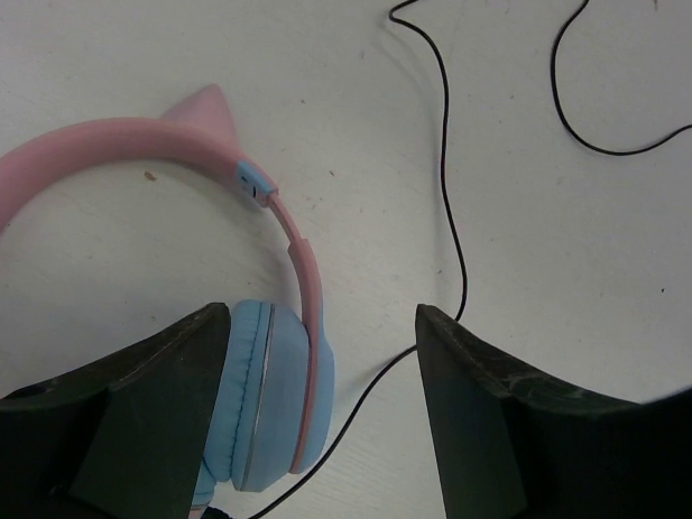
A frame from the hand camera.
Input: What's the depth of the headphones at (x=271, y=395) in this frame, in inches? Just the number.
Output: 7.4
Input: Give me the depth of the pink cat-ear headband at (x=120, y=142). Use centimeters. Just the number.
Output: 22.4
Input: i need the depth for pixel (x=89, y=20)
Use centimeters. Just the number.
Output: 24.0
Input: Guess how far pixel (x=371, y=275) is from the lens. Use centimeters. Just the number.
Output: 27.7
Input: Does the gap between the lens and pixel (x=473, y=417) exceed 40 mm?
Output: Yes.
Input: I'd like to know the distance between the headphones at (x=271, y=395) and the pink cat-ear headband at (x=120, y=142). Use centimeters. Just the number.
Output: 15.0
